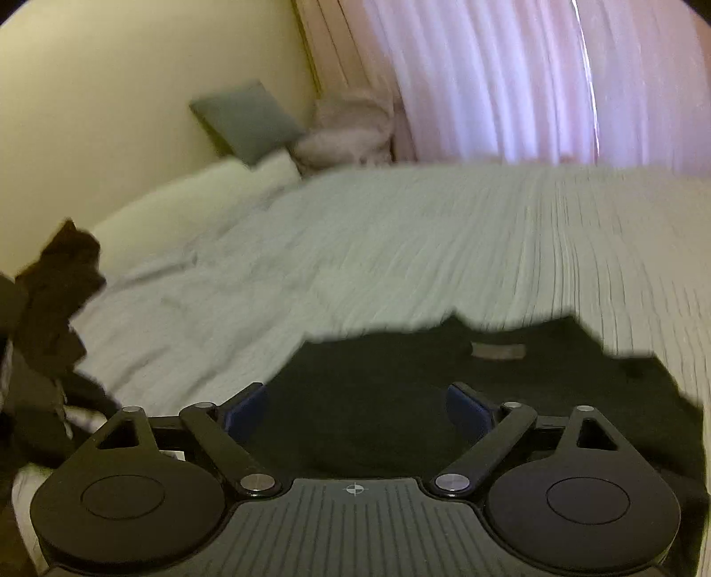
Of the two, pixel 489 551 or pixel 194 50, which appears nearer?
pixel 489 551

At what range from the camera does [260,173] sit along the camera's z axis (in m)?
1.183

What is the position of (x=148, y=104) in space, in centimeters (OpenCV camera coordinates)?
(-77.5, -80.2, 90.8)

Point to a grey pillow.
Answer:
(248,120)

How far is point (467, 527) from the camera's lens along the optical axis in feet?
0.149

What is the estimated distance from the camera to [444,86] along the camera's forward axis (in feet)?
3.618

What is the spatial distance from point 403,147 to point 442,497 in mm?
1549

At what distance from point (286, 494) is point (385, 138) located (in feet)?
4.882

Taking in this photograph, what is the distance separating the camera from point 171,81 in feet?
3.126

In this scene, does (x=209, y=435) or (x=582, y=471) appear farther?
(x=209, y=435)

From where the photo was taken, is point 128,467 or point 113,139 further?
point 113,139

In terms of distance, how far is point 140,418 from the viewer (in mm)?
77

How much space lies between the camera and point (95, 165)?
2.664ft

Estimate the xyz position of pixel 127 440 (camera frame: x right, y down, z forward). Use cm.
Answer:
(-6.4, 3.7, 7.5)

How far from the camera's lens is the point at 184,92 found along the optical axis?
1.015 meters

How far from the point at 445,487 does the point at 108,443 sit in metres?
0.085

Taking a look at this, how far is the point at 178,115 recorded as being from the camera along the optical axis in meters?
1.029

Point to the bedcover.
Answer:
(400, 249)

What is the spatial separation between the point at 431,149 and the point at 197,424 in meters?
1.492

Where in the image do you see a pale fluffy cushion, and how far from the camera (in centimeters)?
(346, 133), 127.2 centimeters
